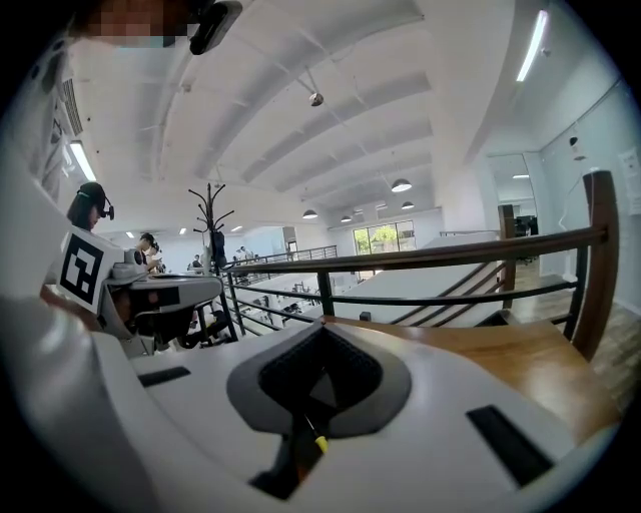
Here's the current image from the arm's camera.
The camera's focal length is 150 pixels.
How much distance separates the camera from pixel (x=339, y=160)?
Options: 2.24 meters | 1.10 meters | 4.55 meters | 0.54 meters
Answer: 4.55 meters
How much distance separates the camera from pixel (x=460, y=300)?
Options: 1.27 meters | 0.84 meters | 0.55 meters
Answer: 0.55 meters
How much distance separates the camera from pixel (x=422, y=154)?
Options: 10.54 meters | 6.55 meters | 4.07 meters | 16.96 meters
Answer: 4.07 meters
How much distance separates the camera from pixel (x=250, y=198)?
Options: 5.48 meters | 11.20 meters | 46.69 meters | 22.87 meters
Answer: 5.48 meters
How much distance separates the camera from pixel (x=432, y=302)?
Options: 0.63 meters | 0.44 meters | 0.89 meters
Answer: 0.63 meters
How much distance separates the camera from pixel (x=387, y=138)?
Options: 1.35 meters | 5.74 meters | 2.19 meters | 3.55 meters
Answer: 3.55 meters
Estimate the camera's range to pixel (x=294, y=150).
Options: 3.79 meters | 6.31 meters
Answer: 3.79 meters
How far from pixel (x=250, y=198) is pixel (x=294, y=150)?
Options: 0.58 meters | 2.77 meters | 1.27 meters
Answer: 2.77 meters
